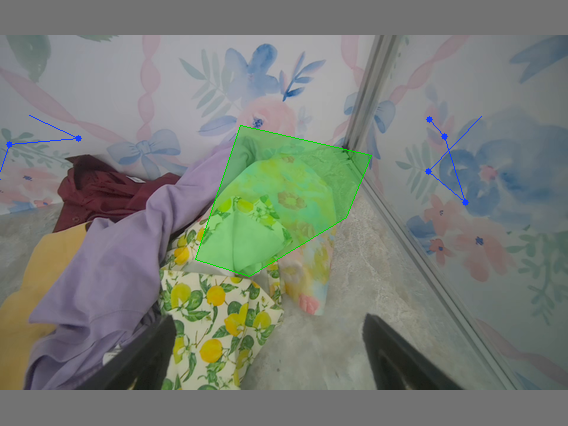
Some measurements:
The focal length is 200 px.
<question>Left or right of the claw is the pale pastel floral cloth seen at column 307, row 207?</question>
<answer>right</answer>
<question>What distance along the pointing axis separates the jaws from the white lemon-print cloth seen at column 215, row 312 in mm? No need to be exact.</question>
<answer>100</answer>
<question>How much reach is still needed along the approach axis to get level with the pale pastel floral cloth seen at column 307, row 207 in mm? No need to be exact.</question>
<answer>249</answer>
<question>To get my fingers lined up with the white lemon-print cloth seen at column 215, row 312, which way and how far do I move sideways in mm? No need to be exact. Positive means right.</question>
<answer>-62</answer>
